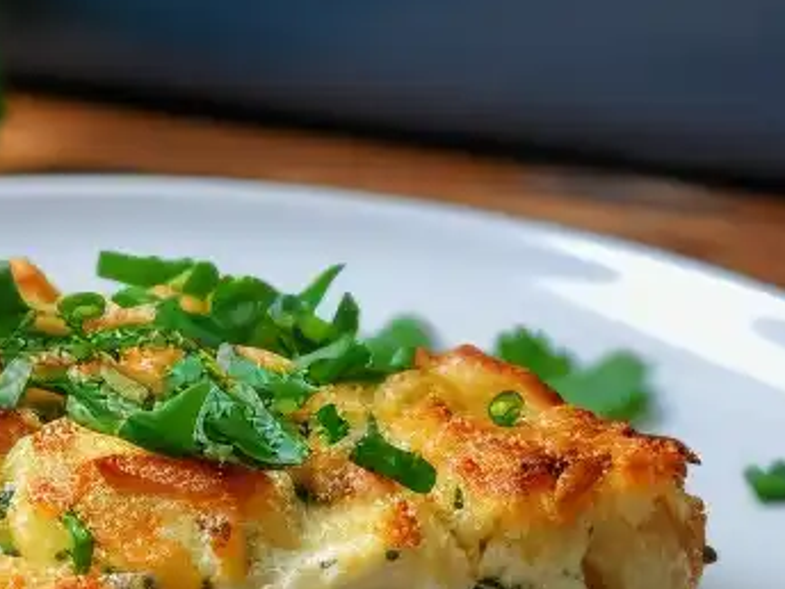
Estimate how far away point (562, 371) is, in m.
0.703
